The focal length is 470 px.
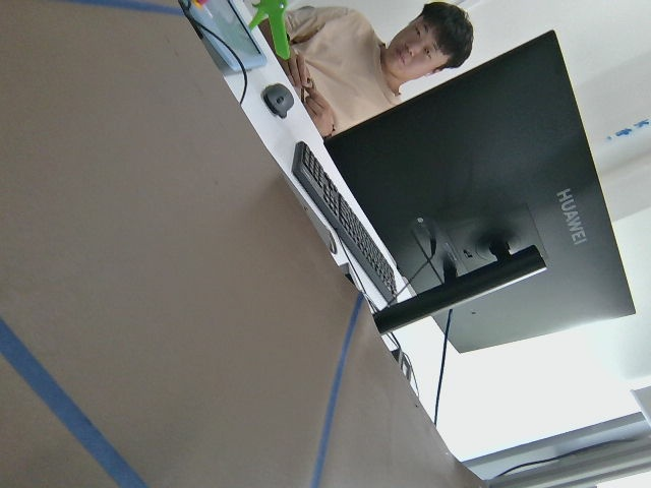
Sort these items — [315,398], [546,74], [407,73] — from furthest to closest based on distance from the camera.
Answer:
[407,73] → [546,74] → [315,398]

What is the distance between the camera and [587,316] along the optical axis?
2.628ft

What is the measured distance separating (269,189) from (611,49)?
232.3 centimetres

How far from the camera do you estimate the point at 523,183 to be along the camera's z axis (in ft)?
2.157

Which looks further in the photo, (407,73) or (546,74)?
(407,73)

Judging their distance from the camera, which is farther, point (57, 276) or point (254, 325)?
point (254, 325)

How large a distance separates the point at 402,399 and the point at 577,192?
0.376 meters

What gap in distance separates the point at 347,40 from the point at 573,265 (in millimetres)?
1083

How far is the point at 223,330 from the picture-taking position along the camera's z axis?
33.8 centimetres

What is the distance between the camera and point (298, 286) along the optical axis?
0.480 meters

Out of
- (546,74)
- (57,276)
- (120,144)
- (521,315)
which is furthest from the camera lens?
(521,315)

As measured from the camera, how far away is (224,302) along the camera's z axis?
354 millimetres

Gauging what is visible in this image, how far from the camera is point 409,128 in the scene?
0.633 metres

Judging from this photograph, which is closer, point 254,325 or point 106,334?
point 106,334

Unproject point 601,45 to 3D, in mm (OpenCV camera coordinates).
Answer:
(1278, -918, 2177)

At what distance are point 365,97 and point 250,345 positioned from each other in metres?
1.296

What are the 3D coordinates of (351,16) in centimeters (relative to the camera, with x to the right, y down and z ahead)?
(8.1, -73.7, 153.5)

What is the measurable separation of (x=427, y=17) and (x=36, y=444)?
153.4 centimetres

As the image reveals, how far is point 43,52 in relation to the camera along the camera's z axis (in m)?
0.295

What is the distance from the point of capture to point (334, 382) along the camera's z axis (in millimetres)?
460

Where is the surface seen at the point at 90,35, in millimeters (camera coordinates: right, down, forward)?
(-175, -154, 348)

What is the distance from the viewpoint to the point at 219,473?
0.909 feet

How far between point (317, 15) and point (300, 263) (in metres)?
1.267
